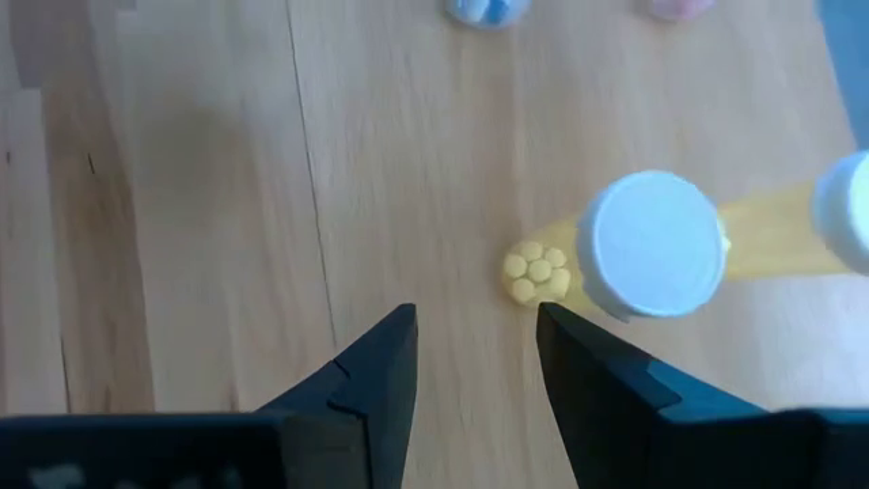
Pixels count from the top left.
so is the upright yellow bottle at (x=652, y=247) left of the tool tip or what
no

